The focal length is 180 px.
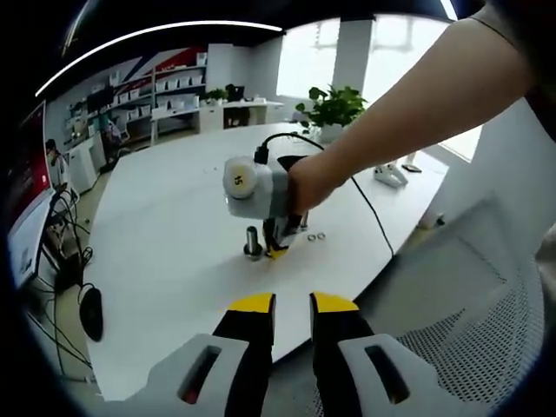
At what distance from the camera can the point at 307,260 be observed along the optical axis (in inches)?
13.64

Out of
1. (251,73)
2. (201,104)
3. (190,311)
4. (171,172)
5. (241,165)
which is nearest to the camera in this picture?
(241,165)

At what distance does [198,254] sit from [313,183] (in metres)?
0.261

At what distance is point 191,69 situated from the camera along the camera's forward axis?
3.489m

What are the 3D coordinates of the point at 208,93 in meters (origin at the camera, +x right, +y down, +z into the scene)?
(-1.549, -2.242, 2.710)

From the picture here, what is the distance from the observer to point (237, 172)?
0.186 m

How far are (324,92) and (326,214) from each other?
783mm

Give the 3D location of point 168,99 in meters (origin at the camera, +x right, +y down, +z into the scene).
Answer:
(-3.389, -3.150, 3.613)

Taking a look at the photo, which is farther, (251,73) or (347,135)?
(251,73)

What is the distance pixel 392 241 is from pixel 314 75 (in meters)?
3.985

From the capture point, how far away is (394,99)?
142 mm

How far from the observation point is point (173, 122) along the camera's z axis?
151.00 inches

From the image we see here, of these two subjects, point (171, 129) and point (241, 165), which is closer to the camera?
point (241, 165)

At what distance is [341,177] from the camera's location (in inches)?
8.45

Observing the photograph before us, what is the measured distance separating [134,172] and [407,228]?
1059 millimetres

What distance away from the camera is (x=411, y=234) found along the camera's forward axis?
1.449 ft

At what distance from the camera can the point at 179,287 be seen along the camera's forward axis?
0.262 m
